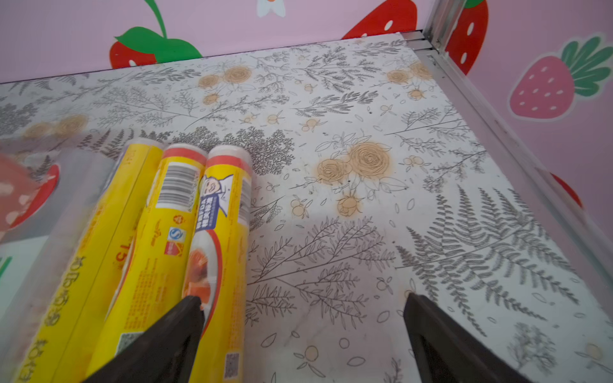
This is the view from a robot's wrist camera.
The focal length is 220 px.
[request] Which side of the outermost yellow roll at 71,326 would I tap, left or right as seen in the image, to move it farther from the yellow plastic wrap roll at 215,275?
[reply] right
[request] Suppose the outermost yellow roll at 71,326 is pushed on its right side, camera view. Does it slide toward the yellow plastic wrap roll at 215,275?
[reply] no
